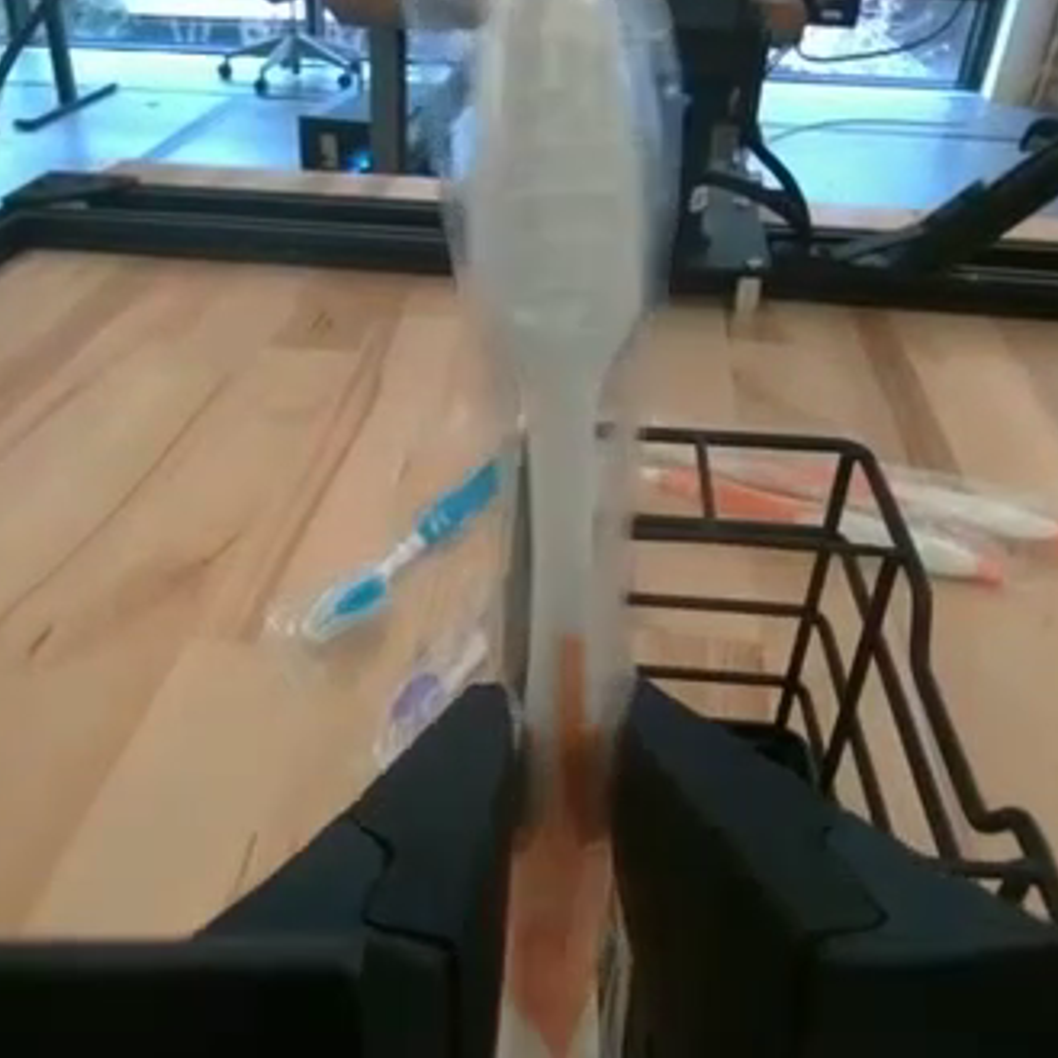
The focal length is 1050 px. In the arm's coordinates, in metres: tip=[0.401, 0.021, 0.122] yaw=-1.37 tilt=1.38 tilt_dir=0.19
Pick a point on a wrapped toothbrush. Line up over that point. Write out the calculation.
Wrapped toothbrush: at (557, 336)
Going straight down, the gripper lands at: (565, 722)
Error right in the picture ~ -0.002 m
Error up in the picture ~ 0.010 m
Picture right, in the arm's axes = (cos(yaw), sin(yaw)) = (cos(-1.37), sin(-1.37)) = (0.199, -0.980)
Picture up, in the arm's axes = (-sin(yaw), cos(yaw)) = (0.980, 0.199)
Move = error right * picture right + error up * picture up = -0.002 * (0.199, -0.980) + 0.010 * (0.980, 0.199) = (0.009, 0.004) m
New position = tip + move = (0.401, 0.021) + (0.009, 0.004) = (0.410, 0.025) m
Distance to move = sqrt(0.009**2 + 0.004**2) = 0.010 m
Lined up before the move (within 0.02 m)? 0.010 < 0.02, so yes
